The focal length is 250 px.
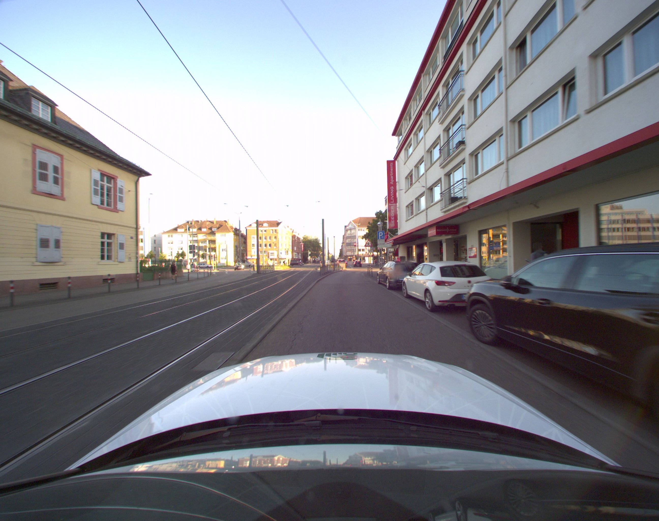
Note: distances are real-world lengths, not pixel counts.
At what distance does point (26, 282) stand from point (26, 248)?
5.71 feet

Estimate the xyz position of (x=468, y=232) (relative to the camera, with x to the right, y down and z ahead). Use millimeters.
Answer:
(7005, -1362, 12828)

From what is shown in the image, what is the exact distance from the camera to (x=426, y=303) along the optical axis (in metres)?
7.15

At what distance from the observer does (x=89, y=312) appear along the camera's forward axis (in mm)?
7745

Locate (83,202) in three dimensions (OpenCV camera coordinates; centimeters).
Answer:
(-1594, -356, 1570)

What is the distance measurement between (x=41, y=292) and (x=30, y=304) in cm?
459

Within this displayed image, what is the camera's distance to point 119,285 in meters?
17.1

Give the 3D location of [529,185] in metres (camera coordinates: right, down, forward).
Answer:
(5.29, -1.96, 6.68)

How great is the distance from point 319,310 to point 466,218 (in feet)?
28.5

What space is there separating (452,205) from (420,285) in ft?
27.5

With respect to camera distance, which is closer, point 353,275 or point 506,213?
point 506,213

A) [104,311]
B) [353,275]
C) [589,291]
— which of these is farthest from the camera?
[353,275]

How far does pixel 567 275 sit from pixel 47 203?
21.9 metres

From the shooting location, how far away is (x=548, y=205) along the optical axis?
798 centimetres

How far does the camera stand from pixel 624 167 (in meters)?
5.41

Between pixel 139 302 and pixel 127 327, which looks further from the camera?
pixel 139 302

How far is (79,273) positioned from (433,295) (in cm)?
2058

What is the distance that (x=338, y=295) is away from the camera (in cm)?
1083

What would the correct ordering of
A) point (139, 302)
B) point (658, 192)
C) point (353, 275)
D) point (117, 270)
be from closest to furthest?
1. point (658, 192)
2. point (139, 302)
3. point (117, 270)
4. point (353, 275)

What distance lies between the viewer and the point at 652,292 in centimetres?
214

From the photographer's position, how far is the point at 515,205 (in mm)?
9171

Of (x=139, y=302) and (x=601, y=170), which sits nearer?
(x=601, y=170)

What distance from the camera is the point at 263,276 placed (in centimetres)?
2485
